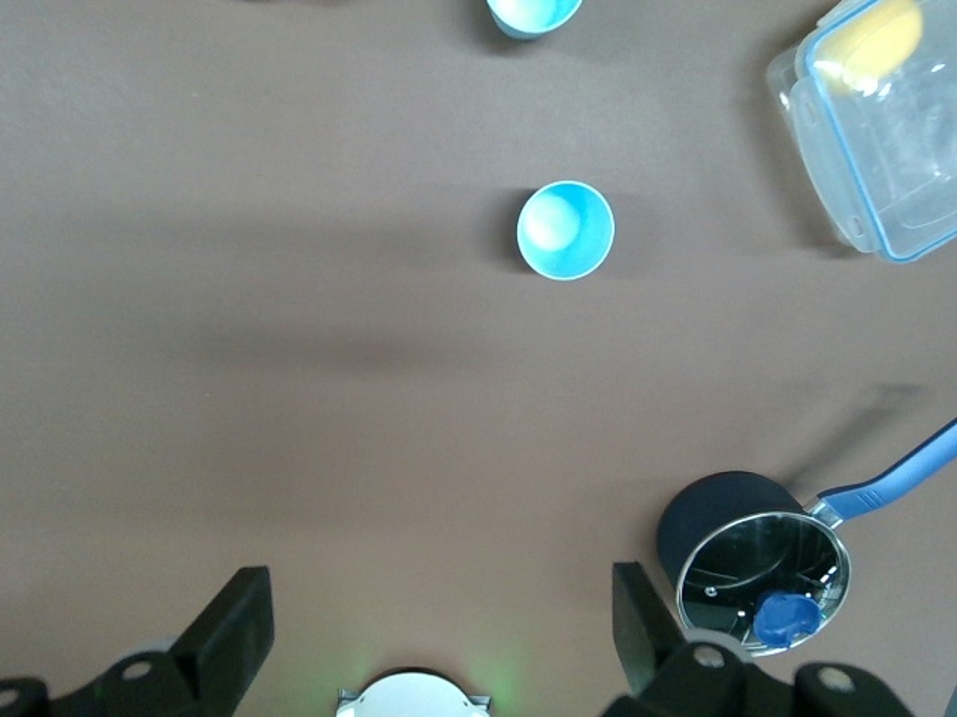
Question: In which direction and by how much should the end effector translate sideways to align with the cup seen at (565, 223)?
(A) left 8.9 centimetres (B) right 8.9 centimetres
Answer: (B) right 8.9 centimetres

Question: Determine the axial distance between the fingertips and the cup seen at (565, 223).
(A) 17.5 centimetres (B) 37.1 centimetres (C) 8.3 centimetres (D) 3.9 centimetres
Answer: (B) 37.1 centimetres

Question: Up or down from the gripper's aim in the wrist cam: how far to the cup seen at (565, 223)?
(A) down 14.1 centimetres (B) up 14.1 centimetres
Answer: (B) up 14.1 centimetres

